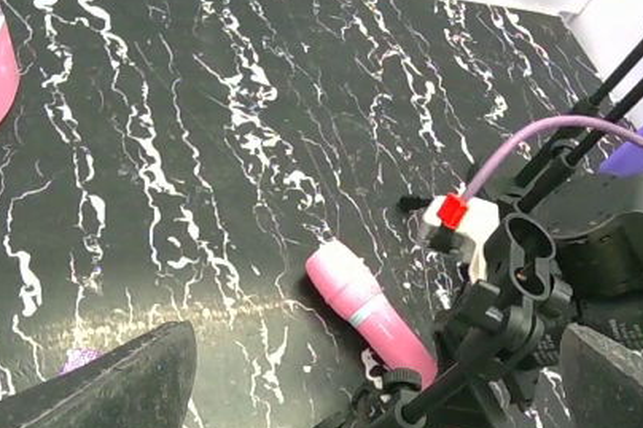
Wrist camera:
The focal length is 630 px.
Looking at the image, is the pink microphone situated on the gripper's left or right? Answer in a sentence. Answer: To bring the tool in line with the pink microphone, nudge it left.
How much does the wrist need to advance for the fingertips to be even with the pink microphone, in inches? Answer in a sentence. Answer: Ignoring sideways offset, the pink microphone is ahead of the fingertips along the tool axis by 9.5 inches.
